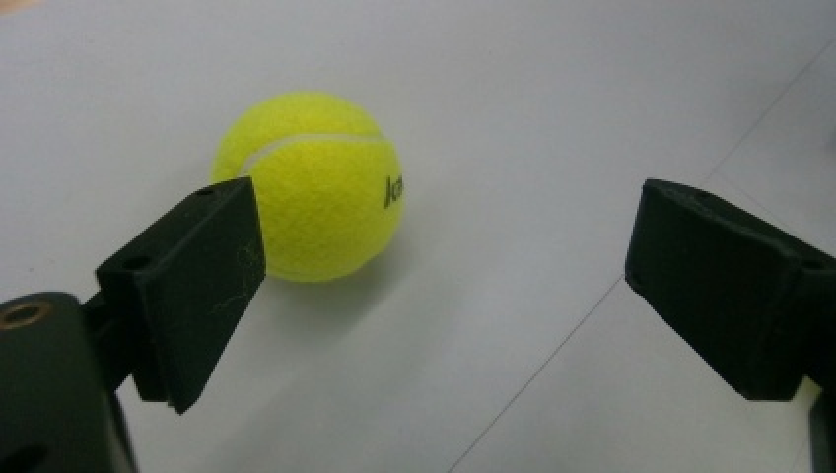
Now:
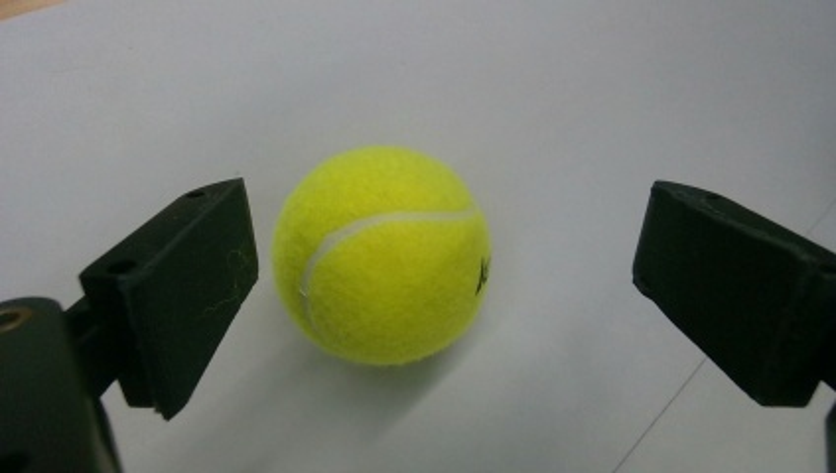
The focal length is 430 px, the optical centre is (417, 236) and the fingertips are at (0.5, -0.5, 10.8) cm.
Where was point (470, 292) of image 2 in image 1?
[377, 203]
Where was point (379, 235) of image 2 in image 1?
[289, 152]
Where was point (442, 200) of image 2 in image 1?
[347, 125]
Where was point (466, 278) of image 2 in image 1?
[371, 190]
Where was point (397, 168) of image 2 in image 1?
[308, 102]
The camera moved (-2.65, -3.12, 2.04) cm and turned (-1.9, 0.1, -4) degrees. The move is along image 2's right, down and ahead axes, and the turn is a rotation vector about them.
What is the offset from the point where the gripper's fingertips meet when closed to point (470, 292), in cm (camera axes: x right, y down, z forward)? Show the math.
Same point in image 1: (377, 203)
Lens distortion: small
With the camera's turn undone = (377, 203) rotated by (1.9, -0.1, 4) degrees = (379, 186)
Parallax in y = 186 − 292 = -106 px
Pixels from centre = 186 − 236 = -50 px
Depth = (focal length × move down − pixels from centre × move ahead) / parallax = (430 × (-3.12) − (-50) × 2.04) / (-106) = (-1341.6 − (-102)) / (-106) = -1239.6 / (-106) = 11.7 cm
Right of the camera = (x − centre x) × depth / focal length = (470 − 417) × 11.7 / 430 = 1.4 cm
Down from the camera = (y − centre y) × depth / focal length = (292 − 236) × 11.7 / 430 = 1.5 cm
From the fingertips = (right, down, depth) − fingertips = (1.4, 1.5, 11.7) − (0.5, -0.5, 10.8) = (0.9, 2.0, 0.9) cm
Between the fingers? no
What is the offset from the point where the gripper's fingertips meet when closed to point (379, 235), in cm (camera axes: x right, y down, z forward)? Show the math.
Same point in image 1: (289, 152)
Lens distortion: small
With the camera's turn undone = (289, 152) rotated by (1.9, -0.1, 4) degrees = (294, 128)
Parallax in y = 128 − 235 = -107 px
Pixels from centre = 128 − 236 = -108 px
Depth = (focal length × move down − pixels from centre × move ahead) / parallax = (430 × (-3.12) − (-108) × 2.04) / (-107) = (-1341.6 − (-220.32)) / (-107) = -1121.28 / (-107) = 10.5 cm
Right of the camera = (x − centre x) × depth / focal length = (379 − 417) × 10.5 / 430 = -0.9 cm
Down from the camera = (y − centre y) × depth / focal length = (235 − 236) × 10.5 / 430 = 0.0 cm
From the fingertips = (right, down, depth) − fingertips = (-0.9, 0.0, 10.5) − (0.5, -0.5, 10.8) = (-1.4, 0.5, -0.3) cm
Between the fingers? yes
